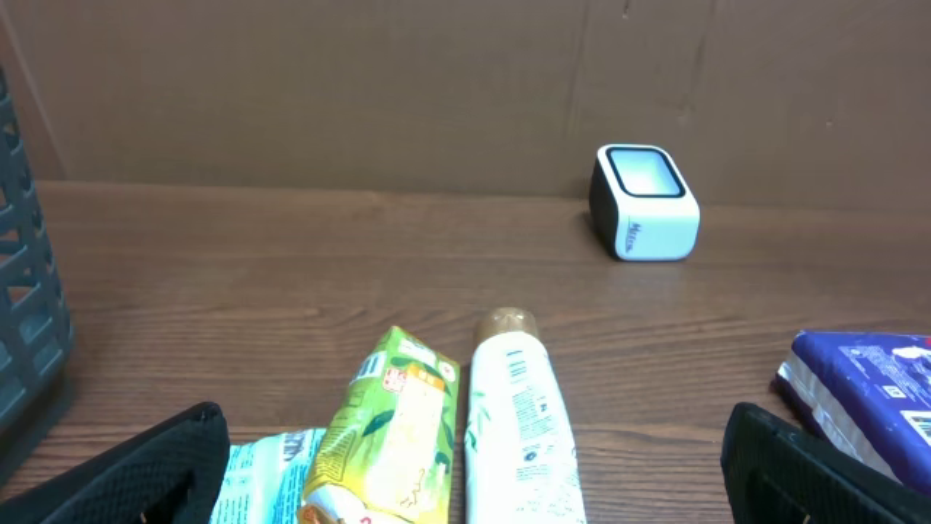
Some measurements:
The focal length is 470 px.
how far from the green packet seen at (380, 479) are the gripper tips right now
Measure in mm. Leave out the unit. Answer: 150
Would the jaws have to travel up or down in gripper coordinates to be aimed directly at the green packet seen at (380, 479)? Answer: down
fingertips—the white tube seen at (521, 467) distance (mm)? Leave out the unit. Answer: 159
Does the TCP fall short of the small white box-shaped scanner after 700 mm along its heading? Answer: nope
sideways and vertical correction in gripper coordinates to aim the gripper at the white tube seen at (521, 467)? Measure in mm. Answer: right by 28, then down by 124
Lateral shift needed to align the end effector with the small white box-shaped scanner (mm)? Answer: right by 178
